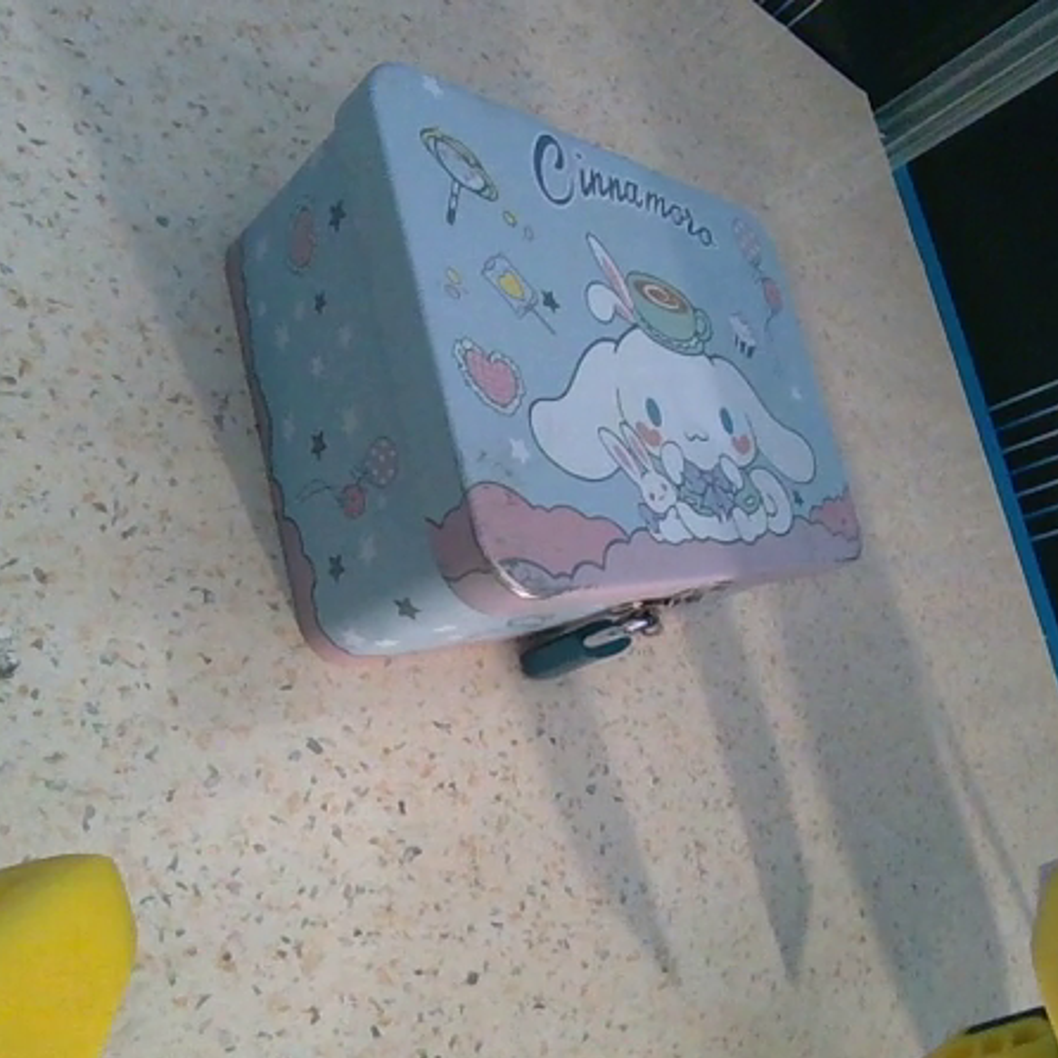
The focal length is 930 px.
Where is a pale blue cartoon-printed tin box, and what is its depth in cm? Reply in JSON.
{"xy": [520, 357], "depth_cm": 21.0}
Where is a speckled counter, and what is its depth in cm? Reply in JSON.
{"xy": [93, 475], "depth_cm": 21.0}
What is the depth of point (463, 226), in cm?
21.0
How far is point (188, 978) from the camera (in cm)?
19.2
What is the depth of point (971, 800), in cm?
48.3
